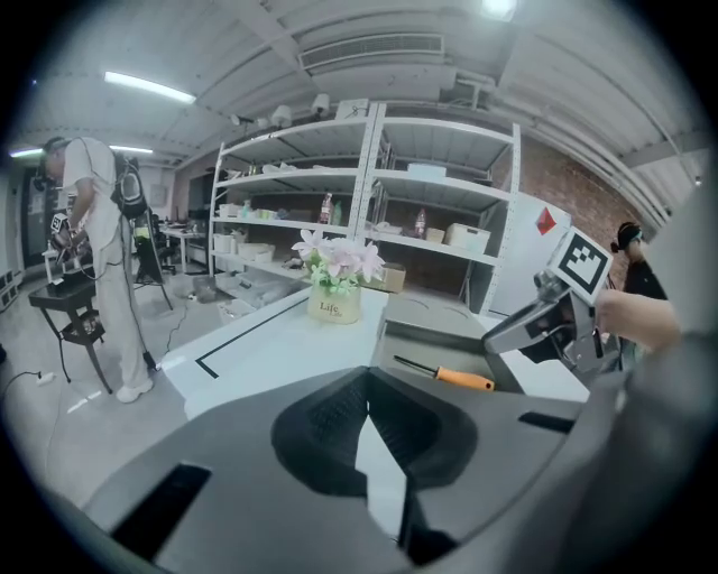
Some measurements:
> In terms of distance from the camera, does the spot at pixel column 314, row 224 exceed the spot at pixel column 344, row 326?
Yes
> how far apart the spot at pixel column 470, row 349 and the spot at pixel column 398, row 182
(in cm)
I get 115.1 cm.
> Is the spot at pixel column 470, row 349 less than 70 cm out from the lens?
Yes
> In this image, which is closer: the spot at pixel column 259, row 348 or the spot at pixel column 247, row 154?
The spot at pixel column 259, row 348 is in front.
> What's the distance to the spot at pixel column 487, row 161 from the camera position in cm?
It's 107.2 cm away.
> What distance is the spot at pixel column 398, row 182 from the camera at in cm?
It's roughly 106.6 cm from the lens.
